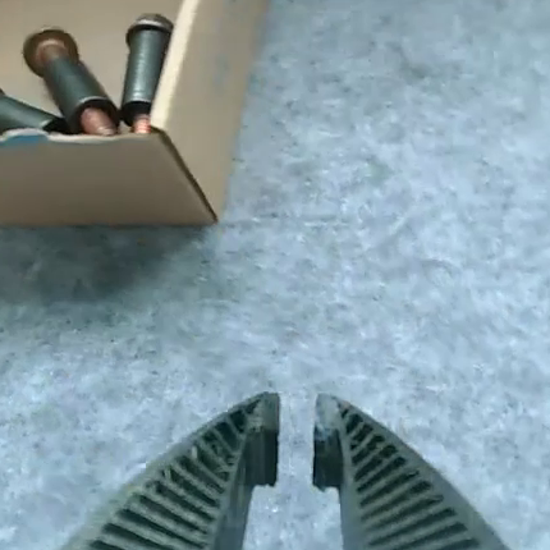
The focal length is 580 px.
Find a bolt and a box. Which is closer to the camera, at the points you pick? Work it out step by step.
Bolt: at (86, 106), depth ≈ 20.2 cm
Box: at (23, 178), depth ≈ 17.7 cm
Compare the depths: 17.7 < 20.2
Answer: box
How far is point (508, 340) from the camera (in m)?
0.165
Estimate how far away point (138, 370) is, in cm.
18.1
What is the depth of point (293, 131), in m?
0.208
